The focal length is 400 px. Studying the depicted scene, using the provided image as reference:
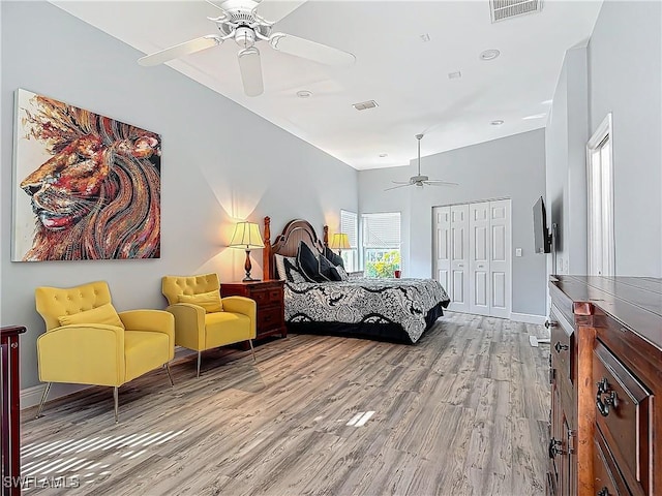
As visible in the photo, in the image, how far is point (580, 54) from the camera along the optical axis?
12.0ft

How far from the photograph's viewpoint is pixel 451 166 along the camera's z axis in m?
7.34

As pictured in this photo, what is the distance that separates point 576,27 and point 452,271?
15.4 feet

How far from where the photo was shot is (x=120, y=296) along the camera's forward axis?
356 centimetres

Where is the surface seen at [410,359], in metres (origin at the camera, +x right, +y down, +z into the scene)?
(0.82, 1.15, 4.14)

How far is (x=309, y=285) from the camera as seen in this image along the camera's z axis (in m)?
5.44

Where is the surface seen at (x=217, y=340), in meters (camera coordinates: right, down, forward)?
(-1.04, 0.85, 3.66)

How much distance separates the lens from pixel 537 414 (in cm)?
271

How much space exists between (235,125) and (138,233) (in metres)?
2.03

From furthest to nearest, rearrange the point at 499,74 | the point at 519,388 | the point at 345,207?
the point at 345,207, the point at 499,74, the point at 519,388

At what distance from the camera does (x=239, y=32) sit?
257 centimetres

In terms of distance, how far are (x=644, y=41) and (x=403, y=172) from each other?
6.14 metres

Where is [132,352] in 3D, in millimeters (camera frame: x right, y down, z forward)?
(-1373, 728, 2762)

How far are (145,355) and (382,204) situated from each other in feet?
21.3

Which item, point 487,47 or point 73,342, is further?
point 487,47

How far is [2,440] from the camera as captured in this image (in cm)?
160

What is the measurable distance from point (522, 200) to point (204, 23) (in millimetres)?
5293

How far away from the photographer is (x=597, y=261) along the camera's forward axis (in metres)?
3.50

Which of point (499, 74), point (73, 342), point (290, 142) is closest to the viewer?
point (73, 342)

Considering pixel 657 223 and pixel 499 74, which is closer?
pixel 657 223

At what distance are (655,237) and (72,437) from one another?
3492 millimetres

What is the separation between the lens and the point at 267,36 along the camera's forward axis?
2.68 meters

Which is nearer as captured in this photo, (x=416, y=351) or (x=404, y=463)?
(x=404, y=463)
